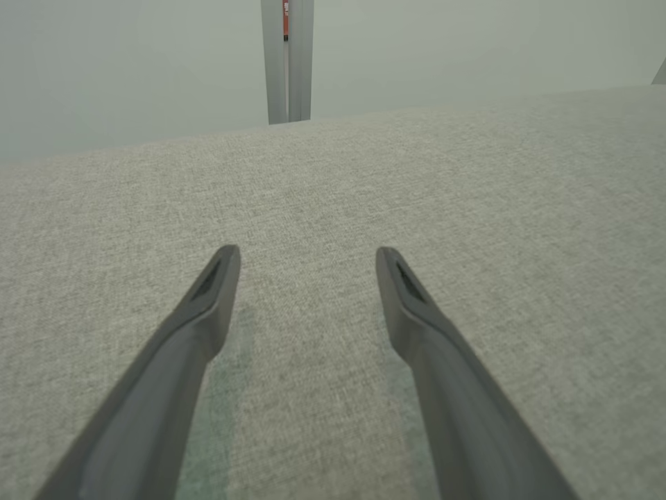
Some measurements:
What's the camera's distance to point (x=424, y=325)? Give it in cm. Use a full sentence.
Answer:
Along the camera's viewing axis, point (x=424, y=325) is 7.6 centimeters out.
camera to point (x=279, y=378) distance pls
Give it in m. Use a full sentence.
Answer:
Relative to the camera, point (x=279, y=378) sits at a depth of 0.099 meters.
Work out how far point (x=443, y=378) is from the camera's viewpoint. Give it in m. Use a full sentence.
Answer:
The depth of point (x=443, y=378) is 0.067 meters.
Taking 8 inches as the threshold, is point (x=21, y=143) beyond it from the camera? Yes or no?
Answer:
Yes.
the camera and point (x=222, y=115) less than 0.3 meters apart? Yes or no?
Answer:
No.
